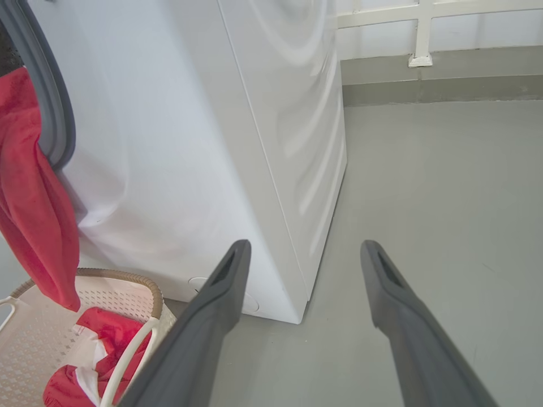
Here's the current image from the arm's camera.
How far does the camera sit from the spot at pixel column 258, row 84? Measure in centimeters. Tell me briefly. The spot at pixel column 258, row 84 sits 22.6 centimeters from the camera.
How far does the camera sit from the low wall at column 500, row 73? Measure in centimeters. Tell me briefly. The low wall at column 500, row 73 sits 64.5 centimeters from the camera.
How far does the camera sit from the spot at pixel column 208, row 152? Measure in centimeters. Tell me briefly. The spot at pixel column 208, row 152 sits 19.7 centimeters from the camera.
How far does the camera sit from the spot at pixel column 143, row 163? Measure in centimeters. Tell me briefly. The spot at pixel column 143, row 163 sits 23.3 centimeters from the camera.
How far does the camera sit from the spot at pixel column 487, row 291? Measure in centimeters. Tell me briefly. The spot at pixel column 487, row 291 sits 35.8 centimeters from the camera.
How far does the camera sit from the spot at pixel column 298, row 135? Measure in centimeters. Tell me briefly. The spot at pixel column 298, row 135 sits 32.4 centimeters from the camera.
